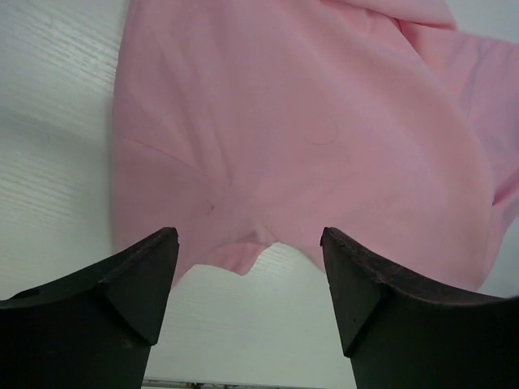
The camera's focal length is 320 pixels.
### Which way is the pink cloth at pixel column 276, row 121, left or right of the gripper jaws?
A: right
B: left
A

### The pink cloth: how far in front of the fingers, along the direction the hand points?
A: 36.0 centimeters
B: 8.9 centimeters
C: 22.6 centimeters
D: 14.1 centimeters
D

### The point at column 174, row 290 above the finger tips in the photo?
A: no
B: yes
A

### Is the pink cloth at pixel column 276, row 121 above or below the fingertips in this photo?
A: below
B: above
B

